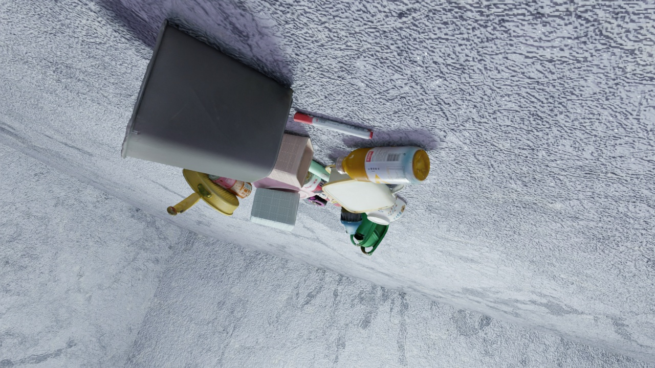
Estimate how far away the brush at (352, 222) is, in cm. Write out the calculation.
Opposite edges: (341, 207), (354, 234)
Real span parallel to the image plane ≈ 7.5 cm
Span in pixels = √((354 − 341)² + (234 − 207)²) = 30 px
Focal length ≈ 470 px
Distance from the camera = focal length × real span ÷ span in pixels = 470 × 7.5 ÷ 30 = 117.5 cm
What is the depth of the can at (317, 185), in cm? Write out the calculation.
Opposite edges: (308, 172), (340, 206)
Real span parallel to the image plane ≈ 11.3 cm
Span in pixels = √((340 − 308)² + (206 − 172)²) = 47 px
Distance from the camera = focal length × real span ÷ span in pixels = 470 × 11.3 ÷ 47 = 113.0 cm
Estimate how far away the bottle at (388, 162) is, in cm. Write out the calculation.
Opposite edges: (335, 165), (430, 165)
Real span parallel to the image plane ≈ 17.5 cm
Span in pixels = 430 − 335 = 95 px
Distance from the camera = focal length × real span ÷ span in pixels = 470 × 17.5 ÷ 95 = 86.6 cm
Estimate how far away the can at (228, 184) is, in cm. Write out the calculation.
Opposite edges: (208, 177), (252, 189)
Real span parallel to the image plane ≈ 13.7 cm
Span in pixels = √((252 − 208)² + (189 − 177)²) = 46 px
Distance from the camera = focal length × real span ÷ span in pixels = 470 × 13.7 ÷ 46 = 140.0 cm
